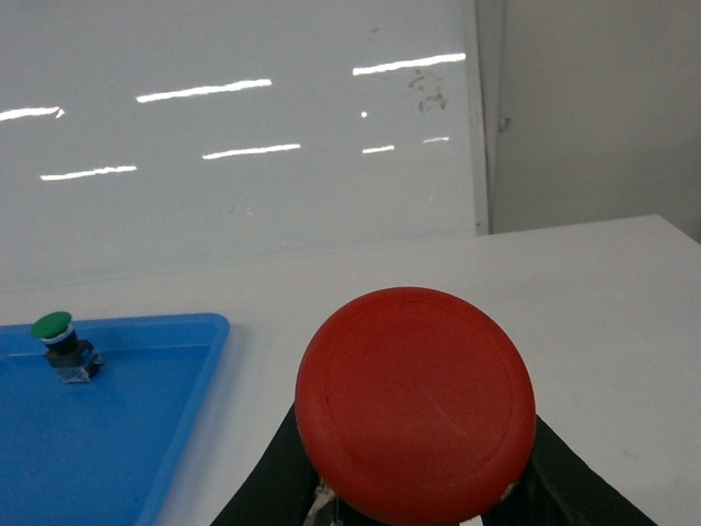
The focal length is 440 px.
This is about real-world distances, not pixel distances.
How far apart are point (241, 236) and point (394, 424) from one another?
618 mm

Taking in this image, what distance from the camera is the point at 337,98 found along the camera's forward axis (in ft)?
1.962

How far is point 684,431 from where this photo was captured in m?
0.362

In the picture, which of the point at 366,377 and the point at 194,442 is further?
the point at 194,442

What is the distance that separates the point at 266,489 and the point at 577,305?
506 mm

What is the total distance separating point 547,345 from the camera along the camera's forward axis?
0.453m

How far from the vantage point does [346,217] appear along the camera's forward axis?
644mm

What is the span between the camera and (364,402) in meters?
0.064

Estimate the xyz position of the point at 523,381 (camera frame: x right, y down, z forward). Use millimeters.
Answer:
(25, 16, 68)

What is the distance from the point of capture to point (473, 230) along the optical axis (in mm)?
652

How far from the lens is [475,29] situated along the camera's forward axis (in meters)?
0.577

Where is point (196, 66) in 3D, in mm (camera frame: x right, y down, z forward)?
(-216, -274, 579)

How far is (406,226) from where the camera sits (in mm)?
650

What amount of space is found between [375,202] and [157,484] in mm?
441

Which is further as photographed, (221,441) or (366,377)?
(221,441)

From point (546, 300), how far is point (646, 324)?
0.101 m

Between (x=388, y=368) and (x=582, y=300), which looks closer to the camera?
(x=388, y=368)
